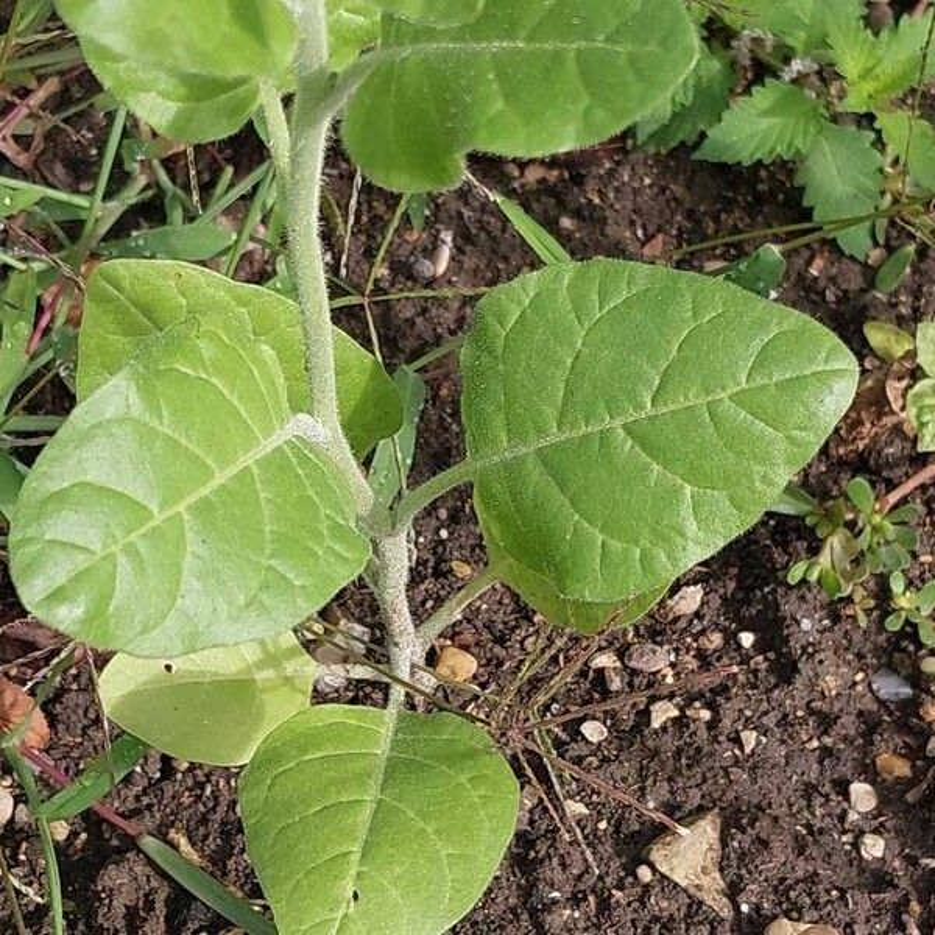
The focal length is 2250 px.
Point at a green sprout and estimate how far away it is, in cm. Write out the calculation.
Position in the image: (851, 541)
Edge pixels: (783, 511), (917, 541)
Span in pixels = √((917 - 783)² + (541 - 511)²) = 137 px
Physical span ≈ 3.7 cm
Depth = focal length · physical span / span in pixels = 2250 · 3.7 / 137 = 60.8 cm
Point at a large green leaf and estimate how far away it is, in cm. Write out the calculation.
Position in the image: (639, 419)
Edge pixels: (471, 466), (851, 357)
Span in pixels = √((851 - 471)² + (466 - 357)²) = 395 px
Physical span ≈ 8.5 cm
Depth = focal length · physical span / span in pixels = 2250 · 8.5 / 395 = 48.4 cm
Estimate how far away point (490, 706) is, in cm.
58.4
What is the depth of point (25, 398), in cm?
59.2
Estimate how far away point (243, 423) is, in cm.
44.0
